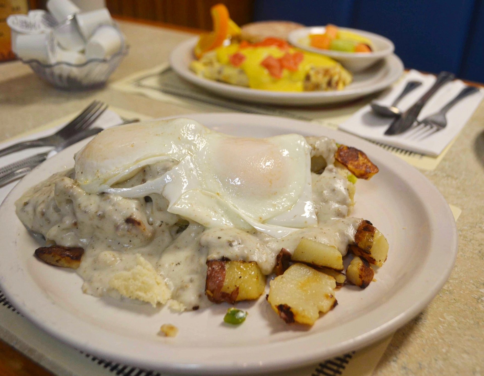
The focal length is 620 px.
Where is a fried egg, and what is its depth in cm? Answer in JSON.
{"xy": [206, 174], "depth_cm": 49.1}
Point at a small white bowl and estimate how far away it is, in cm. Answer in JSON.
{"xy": [346, 57], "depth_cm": 77.2}
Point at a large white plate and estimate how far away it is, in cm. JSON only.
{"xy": [270, 97], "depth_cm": 69.1}
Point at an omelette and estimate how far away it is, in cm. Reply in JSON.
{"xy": [271, 68], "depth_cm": 72.8}
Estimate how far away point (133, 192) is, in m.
0.484
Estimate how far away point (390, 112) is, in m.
0.675
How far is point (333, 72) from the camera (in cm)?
73.5
